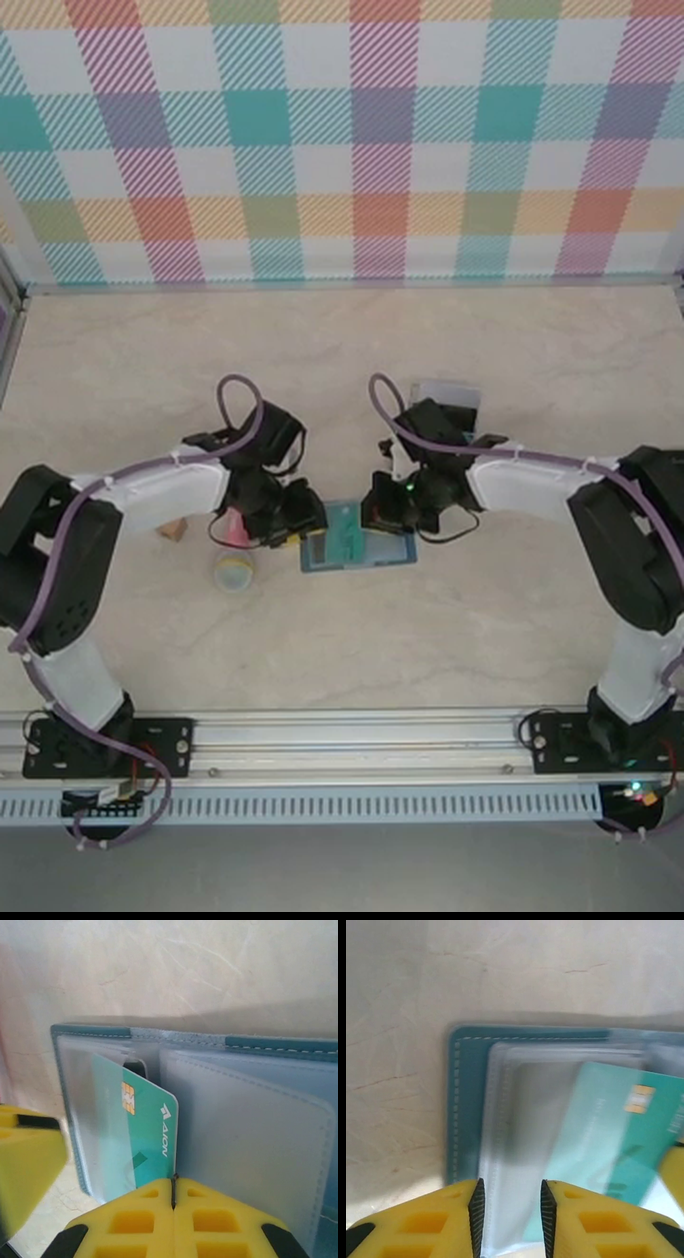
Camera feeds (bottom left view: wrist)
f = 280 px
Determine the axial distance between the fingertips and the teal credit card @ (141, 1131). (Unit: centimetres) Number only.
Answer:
1.8
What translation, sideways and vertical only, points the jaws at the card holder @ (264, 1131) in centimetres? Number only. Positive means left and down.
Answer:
(-2.8, -2.4)
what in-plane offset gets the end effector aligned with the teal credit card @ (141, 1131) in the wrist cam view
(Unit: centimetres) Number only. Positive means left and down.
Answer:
(+1.2, -1.3)
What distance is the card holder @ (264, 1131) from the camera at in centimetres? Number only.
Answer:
8.4
